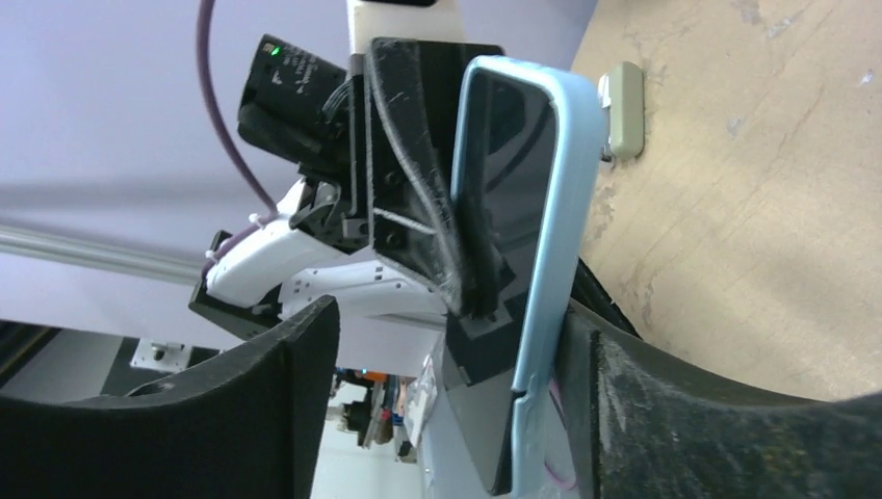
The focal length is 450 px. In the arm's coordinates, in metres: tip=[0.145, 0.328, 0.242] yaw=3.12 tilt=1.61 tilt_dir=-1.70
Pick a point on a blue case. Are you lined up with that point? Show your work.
Blue case: pixel (571, 93)
Where the gripper would land, going straight down: (489, 312)
Gap right in the image: about 0.076 m
Gap up in the image: about 0.003 m
Image right, in the arm's axes = (cos(yaw), sin(yaw)) = (cos(3.12), sin(3.12)) = (-1.000, 0.022)
Image up, in the arm's axes = (-sin(yaw), cos(yaw)) = (-0.022, -1.000)
Move = gap right * image right + gap up * image up = 0.076 * (-1.000, 0.022) + 0.003 * (-0.022, -1.000) = (-0.076, -0.001) m
New position = tip + move = (0.145, 0.328) + (-0.076, -0.001) = (0.069, 0.327) m
Length of the move = sqrt((-0.076)^2 + (-0.001)^2) = 0.076 m
Lined up (within 0.02 m)? 0.076 >= 0.02, so no
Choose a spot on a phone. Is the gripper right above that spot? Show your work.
Phone: pixel (527, 146)
Where the gripper would land, going straight down: (489, 312)
Gap right in the image: about 0.056 m
Gap up in the image: about 0.012 m
Image right, in the arm's axes = (cos(yaw), sin(yaw)) = (cos(3.12), sin(3.12)) = (-1.000, 0.022)
Image up, in the arm's axes = (-sin(yaw), cos(yaw)) = (-0.022, -1.000)
Move = gap right * image right + gap up * image up = 0.056 * (-1.000, 0.022) + 0.012 * (-0.022, -1.000) = (-0.056, -0.011) m
New position = tip + move = (0.145, 0.328) + (-0.056, -0.011) = (0.089, 0.317) m
Length of the move = sqrt((-0.056)^2 + (-0.011)^2) = 0.057 m
Lined up (within 0.02 m)? 0.057 >= 0.02, so no
